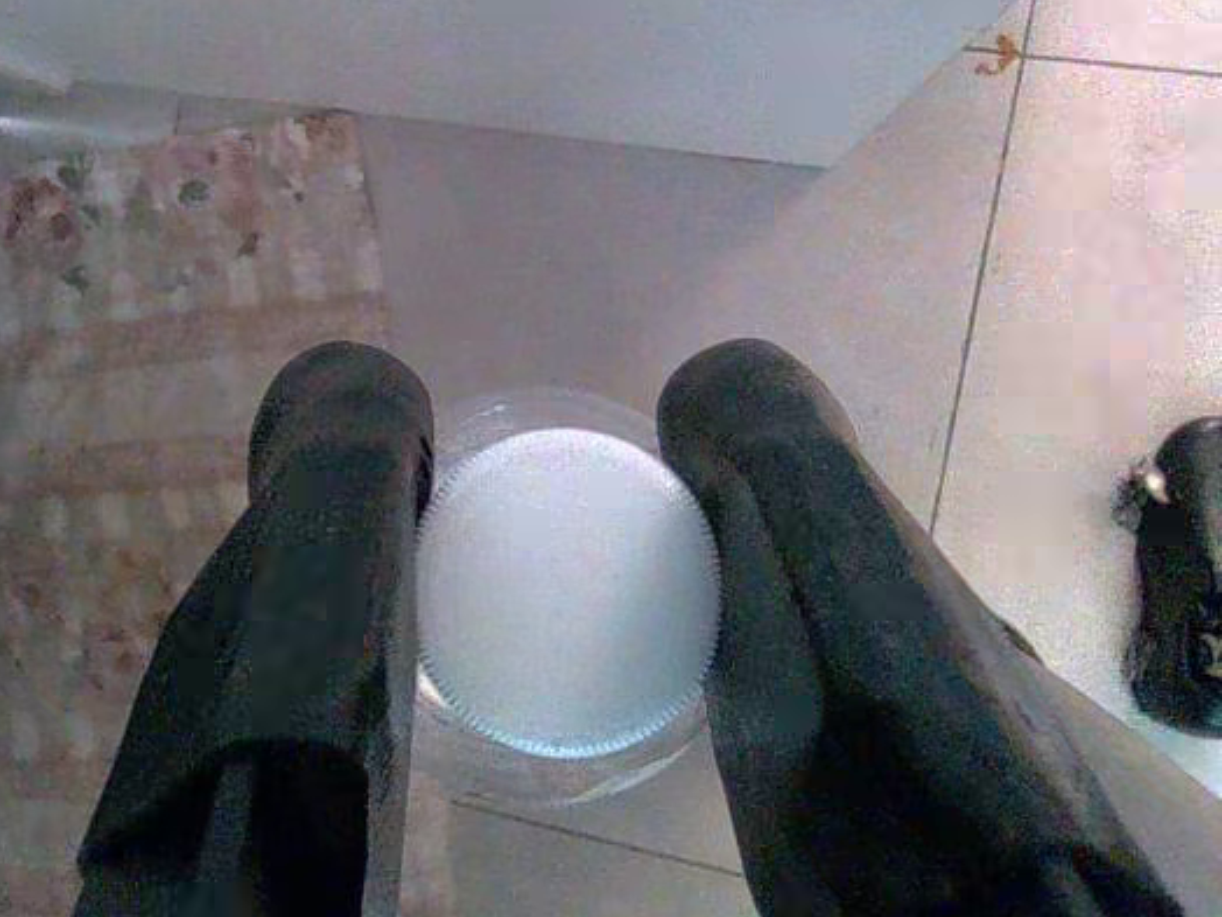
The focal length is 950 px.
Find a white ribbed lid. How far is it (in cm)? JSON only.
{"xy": [565, 551], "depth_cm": 8.3}
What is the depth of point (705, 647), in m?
0.080
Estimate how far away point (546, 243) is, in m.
0.655
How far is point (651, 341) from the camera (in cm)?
64.3
